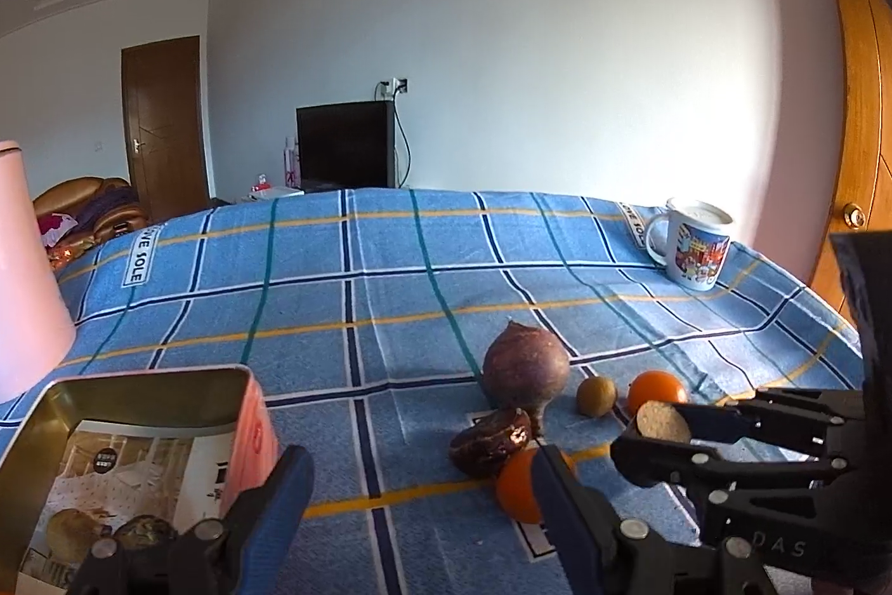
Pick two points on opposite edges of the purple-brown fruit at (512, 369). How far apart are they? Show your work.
Physical size ≈ 4.6 cm
Edges: (485, 355), (559, 393)
Size in pixels = √((559 - 485)² + (393 - 355)²) = 83 px
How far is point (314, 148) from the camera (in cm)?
177.8
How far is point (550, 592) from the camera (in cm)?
13.0
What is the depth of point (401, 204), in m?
0.403
